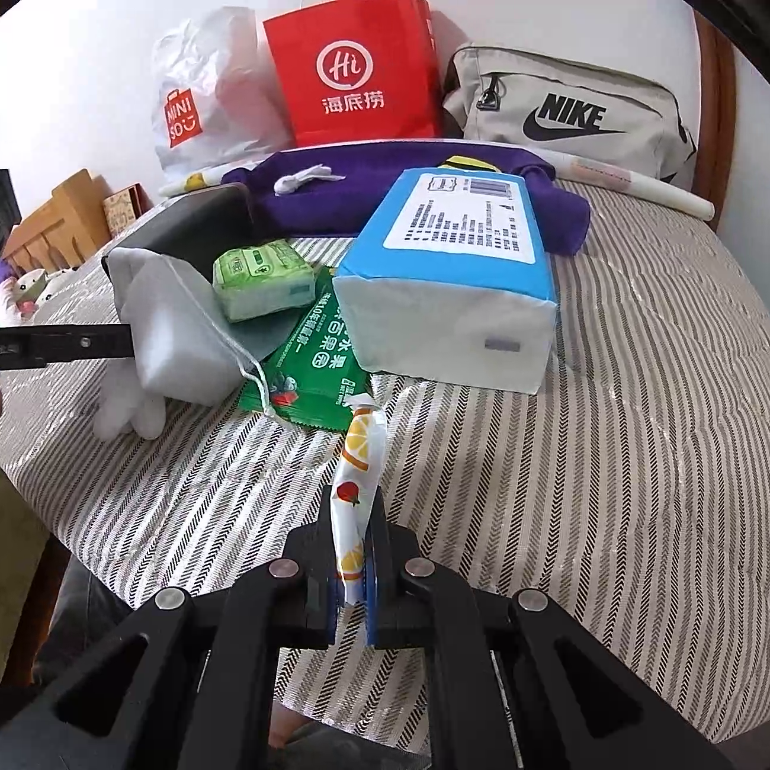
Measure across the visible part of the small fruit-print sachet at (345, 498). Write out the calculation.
Physical span ≈ 1.2 cm
Edge pixels: (330, 496), (373, 502)
Apparent span = √((373 − 330)² + (502 − 496)²) = 43 px
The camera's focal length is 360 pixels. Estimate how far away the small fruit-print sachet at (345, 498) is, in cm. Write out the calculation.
Depth = focal length × physical span / apparent span = 360 × 1.2 / 43 = 10.0 cm
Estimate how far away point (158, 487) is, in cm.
16.2
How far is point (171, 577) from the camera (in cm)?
13.2
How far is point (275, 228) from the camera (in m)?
0.296
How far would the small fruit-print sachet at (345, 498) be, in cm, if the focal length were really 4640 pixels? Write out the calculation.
Depth = focal length × physical span / apparent span = 4640 × 1.2 / 43 = 129.5 cm
